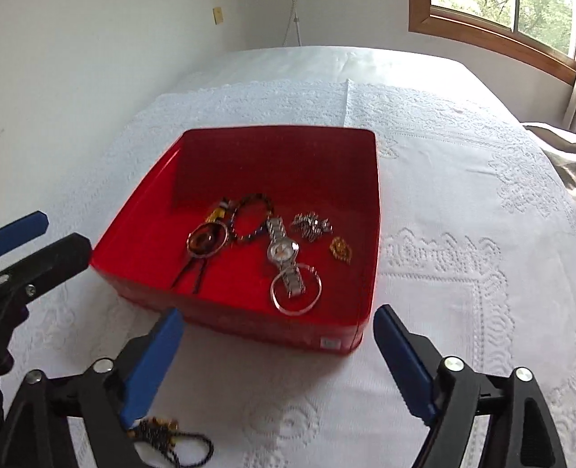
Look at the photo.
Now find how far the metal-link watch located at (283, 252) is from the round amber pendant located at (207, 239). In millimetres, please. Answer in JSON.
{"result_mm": 87}
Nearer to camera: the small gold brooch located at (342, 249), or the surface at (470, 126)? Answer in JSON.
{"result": "small gold brooch located at (342, 249)"}
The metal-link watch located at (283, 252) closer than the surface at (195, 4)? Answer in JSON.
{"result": true}
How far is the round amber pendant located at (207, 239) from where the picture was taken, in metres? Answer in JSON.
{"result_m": 0.287}
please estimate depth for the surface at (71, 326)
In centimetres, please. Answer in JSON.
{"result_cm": 23.6}
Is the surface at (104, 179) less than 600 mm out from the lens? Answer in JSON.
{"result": true}
